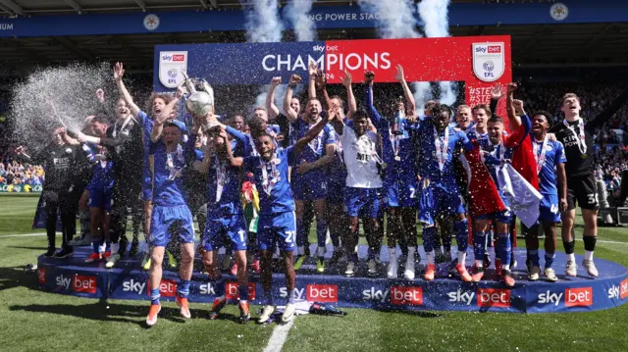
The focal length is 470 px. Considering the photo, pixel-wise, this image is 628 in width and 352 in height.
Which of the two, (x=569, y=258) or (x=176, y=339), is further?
(x=569, y=258)

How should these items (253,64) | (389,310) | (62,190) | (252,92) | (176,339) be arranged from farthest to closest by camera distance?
(252,92) → (253,64) → (62,190) → (389,310) → (176,339)

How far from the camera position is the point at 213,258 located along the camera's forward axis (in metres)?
5.20

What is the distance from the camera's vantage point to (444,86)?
19906 millimetres

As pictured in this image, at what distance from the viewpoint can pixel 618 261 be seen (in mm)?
7641

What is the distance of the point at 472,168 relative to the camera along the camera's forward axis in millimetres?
5211

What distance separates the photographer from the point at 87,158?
652 cm

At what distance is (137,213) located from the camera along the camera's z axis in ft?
20.7

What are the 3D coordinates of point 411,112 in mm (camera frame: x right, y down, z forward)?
(1114, -728, 5340)

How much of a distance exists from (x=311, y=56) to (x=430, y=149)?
8138 mm

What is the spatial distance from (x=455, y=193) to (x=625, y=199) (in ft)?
35.7

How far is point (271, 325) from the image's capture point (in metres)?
4.48

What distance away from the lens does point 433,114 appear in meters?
5.32

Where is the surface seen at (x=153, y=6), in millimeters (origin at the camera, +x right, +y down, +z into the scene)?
(-7304, -7728, 21297)

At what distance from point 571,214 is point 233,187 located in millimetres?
3943

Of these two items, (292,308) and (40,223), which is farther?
(40,223)

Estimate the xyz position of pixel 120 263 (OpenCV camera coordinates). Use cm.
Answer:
(-240, 108, 579)

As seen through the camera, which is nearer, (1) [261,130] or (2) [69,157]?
(1) [261,130]

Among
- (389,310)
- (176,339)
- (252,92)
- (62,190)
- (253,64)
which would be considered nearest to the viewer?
(176,339)

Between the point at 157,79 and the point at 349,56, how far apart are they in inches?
218

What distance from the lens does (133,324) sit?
4488 millimetres

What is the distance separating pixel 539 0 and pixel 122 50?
2213 cm

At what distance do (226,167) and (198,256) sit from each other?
2233 millimetres
